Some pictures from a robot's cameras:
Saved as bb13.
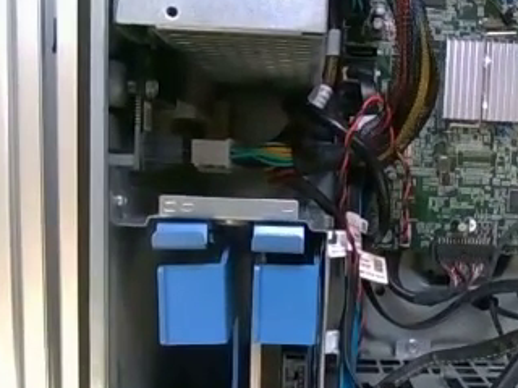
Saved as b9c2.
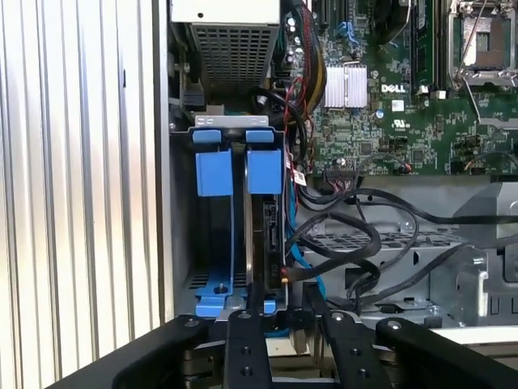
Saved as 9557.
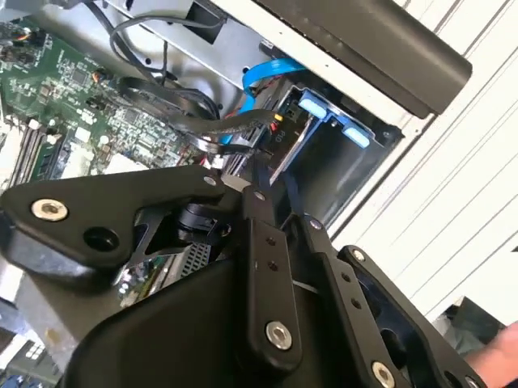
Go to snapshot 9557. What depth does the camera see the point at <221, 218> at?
Roughly 11.1 centimetres.

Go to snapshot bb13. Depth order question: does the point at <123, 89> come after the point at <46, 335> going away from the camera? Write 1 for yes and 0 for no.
0

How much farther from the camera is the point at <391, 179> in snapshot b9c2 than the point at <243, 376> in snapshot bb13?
11.4 centimetres.

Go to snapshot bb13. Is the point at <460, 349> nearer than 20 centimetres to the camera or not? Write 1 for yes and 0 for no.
0

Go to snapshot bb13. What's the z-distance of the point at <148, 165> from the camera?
Roughly 23.0 centimetres.

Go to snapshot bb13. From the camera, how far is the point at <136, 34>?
Roughly 21.2 centimetres.

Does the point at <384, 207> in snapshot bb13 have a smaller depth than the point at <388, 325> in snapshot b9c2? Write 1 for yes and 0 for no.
0

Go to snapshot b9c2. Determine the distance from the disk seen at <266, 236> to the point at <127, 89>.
Roughly 24.3 centimetres.

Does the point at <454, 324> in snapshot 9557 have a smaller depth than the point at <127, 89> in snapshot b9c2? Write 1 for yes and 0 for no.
0

